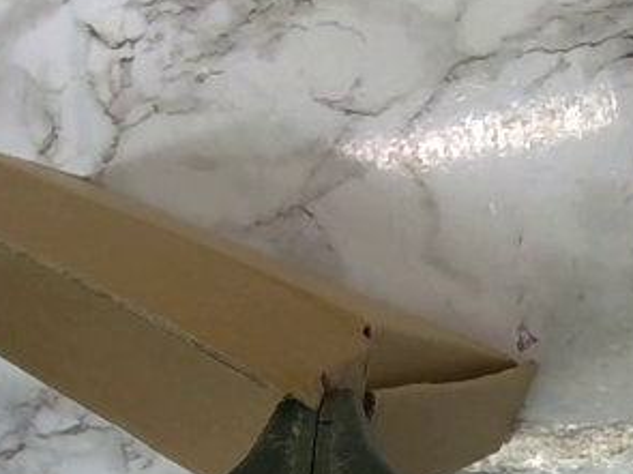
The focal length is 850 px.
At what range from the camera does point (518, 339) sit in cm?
26.7

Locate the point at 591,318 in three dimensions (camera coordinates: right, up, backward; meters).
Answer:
(0.085, -0.025, -0.255)

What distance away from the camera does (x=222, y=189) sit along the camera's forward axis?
323 millimetres

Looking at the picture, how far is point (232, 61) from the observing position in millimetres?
317

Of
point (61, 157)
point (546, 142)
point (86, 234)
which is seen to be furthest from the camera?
point (61, 157)

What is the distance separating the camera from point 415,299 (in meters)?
0.285

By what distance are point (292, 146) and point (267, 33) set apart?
4.2 cm

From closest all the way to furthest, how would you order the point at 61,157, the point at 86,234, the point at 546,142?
the point at 86,234 < the point at 546,142 < the point at 61,157

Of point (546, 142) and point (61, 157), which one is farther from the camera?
point (61, 157)

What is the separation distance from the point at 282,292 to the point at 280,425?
5.9 centimetres

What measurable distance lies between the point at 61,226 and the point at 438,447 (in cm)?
11.0

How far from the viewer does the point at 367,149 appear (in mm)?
291

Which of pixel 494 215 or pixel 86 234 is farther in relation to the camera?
pixel 494 215

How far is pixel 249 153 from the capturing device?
0.315 m

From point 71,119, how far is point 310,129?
0.115 m

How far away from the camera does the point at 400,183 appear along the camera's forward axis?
11.26 inches

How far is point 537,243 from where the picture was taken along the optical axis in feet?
0.863

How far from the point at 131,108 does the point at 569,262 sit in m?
0.183

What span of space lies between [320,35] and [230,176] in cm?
6.2

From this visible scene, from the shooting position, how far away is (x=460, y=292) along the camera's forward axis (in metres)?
0.277

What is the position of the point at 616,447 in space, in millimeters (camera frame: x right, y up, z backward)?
(93, -65, -253)

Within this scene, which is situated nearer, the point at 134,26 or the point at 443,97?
the point at 443,97

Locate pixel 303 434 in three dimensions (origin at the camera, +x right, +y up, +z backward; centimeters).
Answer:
(-0.2, -2.8, -11.8)
